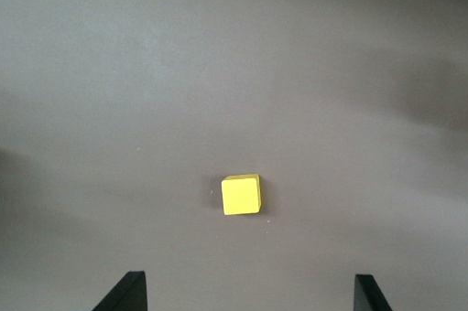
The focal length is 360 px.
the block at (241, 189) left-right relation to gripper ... Left.
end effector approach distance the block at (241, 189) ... 32.9 centimetres.
